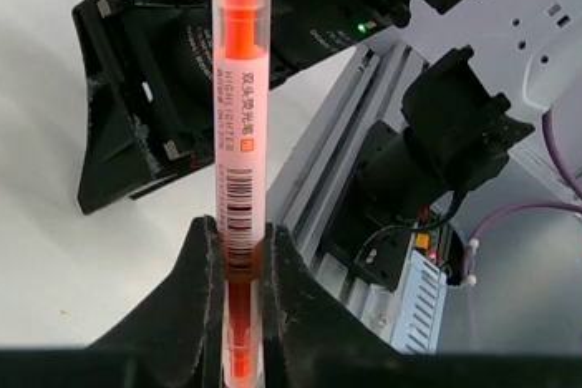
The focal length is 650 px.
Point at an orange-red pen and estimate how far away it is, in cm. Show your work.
Position in the image: (241, 19)
Edge pixels: (213, 82), (269, 82)
Apparent span = 269 − 213 = 56 px
Physical span ≈ 1.0 cm
Distance from the camera = focal length × physical span / apparent span = 650 × 1.0 / 56 = 11.6 cm
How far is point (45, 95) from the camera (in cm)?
43.1
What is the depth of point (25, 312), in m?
0.331
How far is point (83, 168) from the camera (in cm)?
37.1
